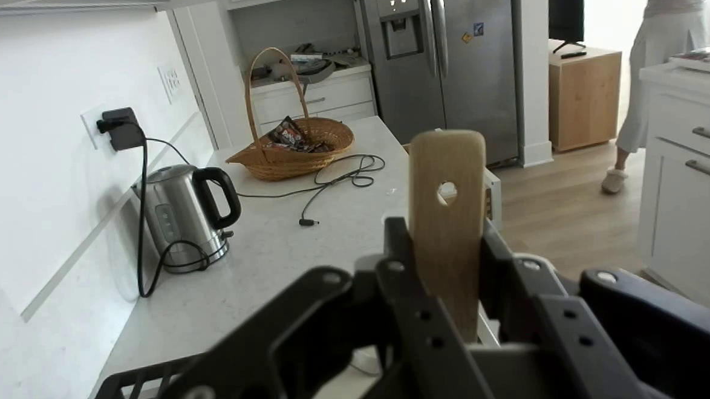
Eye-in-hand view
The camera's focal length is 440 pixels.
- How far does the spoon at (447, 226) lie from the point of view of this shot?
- 14.6 cm.
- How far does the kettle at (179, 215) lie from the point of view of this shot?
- 83.7 cm.
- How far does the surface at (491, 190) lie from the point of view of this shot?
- 118.3 cm.
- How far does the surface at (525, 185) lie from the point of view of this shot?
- 288.1 cm.
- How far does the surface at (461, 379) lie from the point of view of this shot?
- 7.6 cm.
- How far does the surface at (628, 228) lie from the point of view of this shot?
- 227.4 cm.
